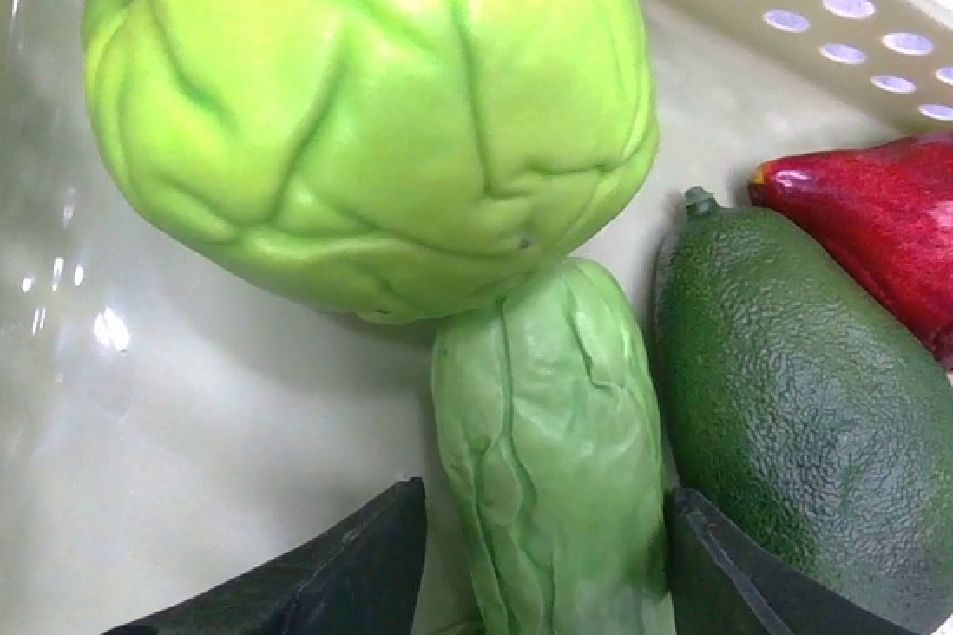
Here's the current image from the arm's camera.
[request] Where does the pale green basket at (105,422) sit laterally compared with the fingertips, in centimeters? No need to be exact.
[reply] Left by 8 cm
